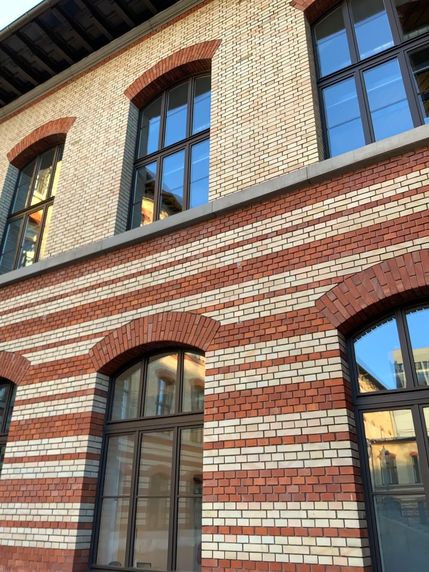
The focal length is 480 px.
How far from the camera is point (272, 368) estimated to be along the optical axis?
4938 mm

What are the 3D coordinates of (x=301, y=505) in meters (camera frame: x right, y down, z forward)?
(0.78, 2.00, 4.25)

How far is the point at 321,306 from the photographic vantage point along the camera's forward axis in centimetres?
492

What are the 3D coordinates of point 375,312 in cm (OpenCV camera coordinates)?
(162, 33, 478)

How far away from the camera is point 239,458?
479cm

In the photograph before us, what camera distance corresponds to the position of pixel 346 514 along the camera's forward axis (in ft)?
13.3

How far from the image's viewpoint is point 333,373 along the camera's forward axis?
15.1 feet

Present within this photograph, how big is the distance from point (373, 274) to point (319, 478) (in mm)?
2012

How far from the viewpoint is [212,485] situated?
4.88 m

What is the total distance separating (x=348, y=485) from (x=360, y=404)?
77 centimetres

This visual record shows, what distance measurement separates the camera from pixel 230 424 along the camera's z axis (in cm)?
498

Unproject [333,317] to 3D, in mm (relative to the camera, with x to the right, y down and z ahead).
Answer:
(1206, 376, 4840)

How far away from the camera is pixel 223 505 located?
4.71 meters

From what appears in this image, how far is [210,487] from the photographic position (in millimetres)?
4891
